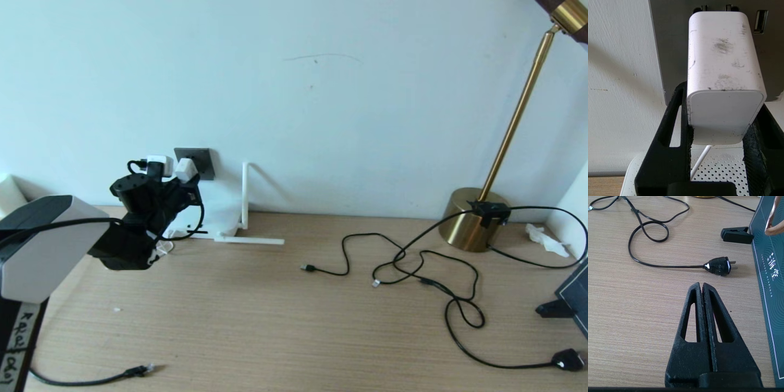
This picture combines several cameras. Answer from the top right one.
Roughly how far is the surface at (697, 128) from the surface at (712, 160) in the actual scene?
12.7 centimeters.
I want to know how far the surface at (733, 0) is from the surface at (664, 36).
4.2 centimeters.
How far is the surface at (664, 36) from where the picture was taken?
11.4 centimeters.
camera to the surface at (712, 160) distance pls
20.9 centimeters.
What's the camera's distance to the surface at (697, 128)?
9.6 centimeters.
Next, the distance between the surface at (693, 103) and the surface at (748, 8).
6.3 centimeters.
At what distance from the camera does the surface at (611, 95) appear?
15.8 centimeters.
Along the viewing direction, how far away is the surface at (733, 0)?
10.0 centimeters.
